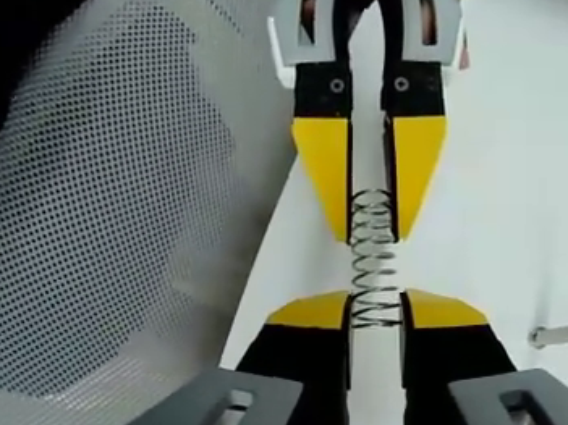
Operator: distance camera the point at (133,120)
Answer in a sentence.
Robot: Its depth is about 20.0 cm.
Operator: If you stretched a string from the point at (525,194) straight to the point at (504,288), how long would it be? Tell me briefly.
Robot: 7.8 cm or so.
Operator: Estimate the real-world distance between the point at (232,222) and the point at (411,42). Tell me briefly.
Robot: Roughly 21.2 cm.
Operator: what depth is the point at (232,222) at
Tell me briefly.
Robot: Estimated at 29.0 cm.
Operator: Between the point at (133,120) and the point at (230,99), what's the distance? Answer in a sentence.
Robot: It comes to 8.8 cm.
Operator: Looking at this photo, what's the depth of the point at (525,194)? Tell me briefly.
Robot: 21.7 cm.
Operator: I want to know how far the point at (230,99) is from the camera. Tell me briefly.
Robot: Looks like 26.1 cm.
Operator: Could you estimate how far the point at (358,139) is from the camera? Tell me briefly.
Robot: 26.6 cm from the camera.
